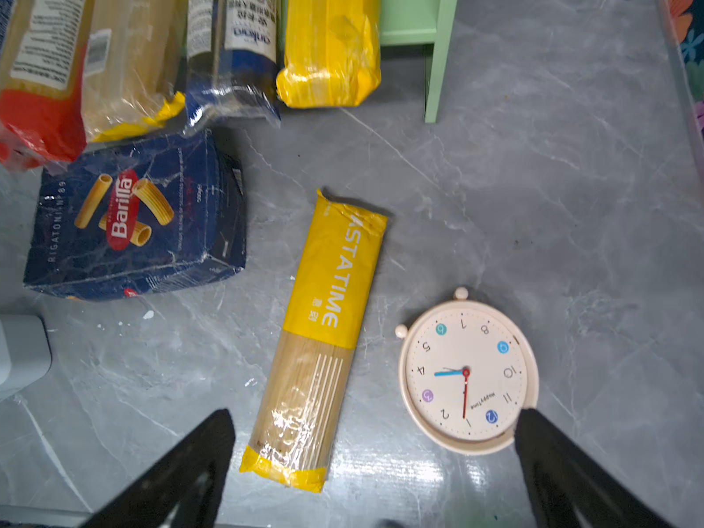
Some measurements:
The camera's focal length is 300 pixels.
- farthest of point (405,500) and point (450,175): point (450,175)
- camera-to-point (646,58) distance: 0.326 meters
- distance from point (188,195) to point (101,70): 0.113 meters
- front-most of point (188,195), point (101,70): point (101,70)
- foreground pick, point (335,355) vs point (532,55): point (335,355)
